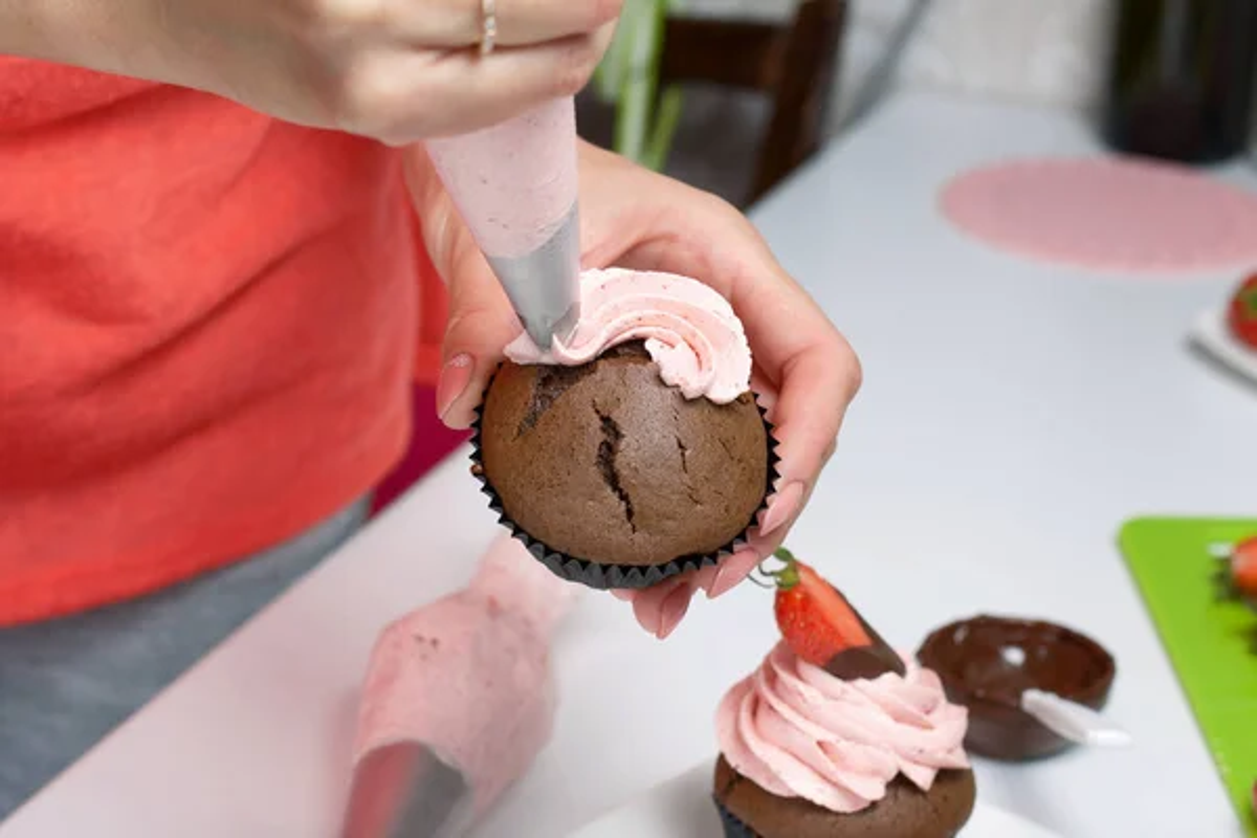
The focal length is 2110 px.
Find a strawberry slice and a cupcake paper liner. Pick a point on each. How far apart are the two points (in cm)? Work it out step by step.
Strawberry slice: at (826, 625), depth ~ 53.2 cm
Cupcake paper liner: at (614, 570), depth ~ 51.0 cm
Difference across the image ~ 5.5 cm
Depth difference = 53.2 - 51.0 = 2.2 cm
Straight-line distance = sqrt(difference across the image**2 + depth difference**2) = sqrt(5.5**2 + 2.2**2) = 5.9 cm
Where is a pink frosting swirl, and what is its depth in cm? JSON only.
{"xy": [839, 732], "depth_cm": 53.5}
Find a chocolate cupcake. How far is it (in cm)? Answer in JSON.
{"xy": [629, 434], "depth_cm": 50.3}
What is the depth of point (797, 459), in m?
0.53
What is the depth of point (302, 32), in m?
0.37
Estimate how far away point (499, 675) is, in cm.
58.0
